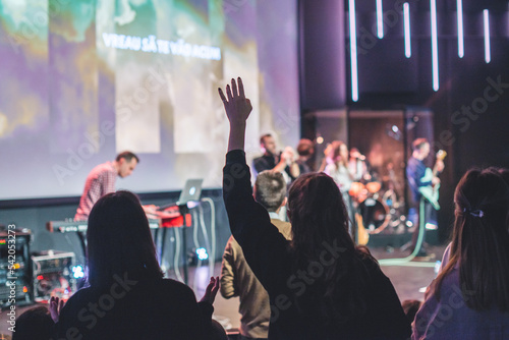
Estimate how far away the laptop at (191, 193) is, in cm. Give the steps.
Endpoints: (177, 204), (202, 179)
Physical size ≈ 34.6 cm
Size in the image = √((202 - 177)² + (204 - 179)²) = 35 px
Focal length ≈ 570 px
Distance from the camera = focal length · physical size / size in the image = 570 · 34.6 / 35 = 563.5 cm
